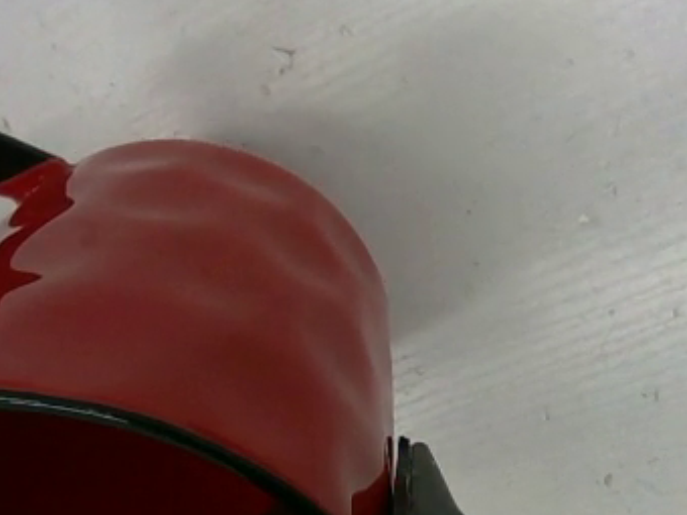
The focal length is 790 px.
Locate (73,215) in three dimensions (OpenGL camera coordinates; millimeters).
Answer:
(-42, 6, -129)

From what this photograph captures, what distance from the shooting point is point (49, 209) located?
0.440 ft

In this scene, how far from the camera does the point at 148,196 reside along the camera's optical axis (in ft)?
0.44

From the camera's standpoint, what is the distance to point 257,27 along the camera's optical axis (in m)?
0.20

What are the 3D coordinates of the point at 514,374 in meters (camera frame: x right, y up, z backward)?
(0.045, -0.031, -0.204)

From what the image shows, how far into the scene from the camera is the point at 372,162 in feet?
0.65

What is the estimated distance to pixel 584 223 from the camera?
0.19 meters

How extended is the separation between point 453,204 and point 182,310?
103 millimetres

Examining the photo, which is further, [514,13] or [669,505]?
[669,505]

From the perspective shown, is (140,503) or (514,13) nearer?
(140,503)

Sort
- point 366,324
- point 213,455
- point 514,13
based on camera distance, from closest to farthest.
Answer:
point 213,455 → point 366,324 → point 514,13

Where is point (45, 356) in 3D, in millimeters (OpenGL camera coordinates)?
(-35, -12, -96)

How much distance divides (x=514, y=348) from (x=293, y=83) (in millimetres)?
86

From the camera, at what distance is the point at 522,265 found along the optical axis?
0.646 feet

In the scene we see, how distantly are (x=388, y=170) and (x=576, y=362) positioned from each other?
0.07 m

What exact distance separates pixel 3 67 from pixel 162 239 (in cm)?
11.5

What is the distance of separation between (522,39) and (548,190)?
35mm

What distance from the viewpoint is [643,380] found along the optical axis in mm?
198

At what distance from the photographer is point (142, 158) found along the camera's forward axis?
5.84 inches

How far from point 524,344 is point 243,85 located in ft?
0.31

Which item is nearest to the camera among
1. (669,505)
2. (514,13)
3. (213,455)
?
(213,455)

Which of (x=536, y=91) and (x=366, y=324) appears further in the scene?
(x=536, y=91)

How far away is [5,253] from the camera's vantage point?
123mm
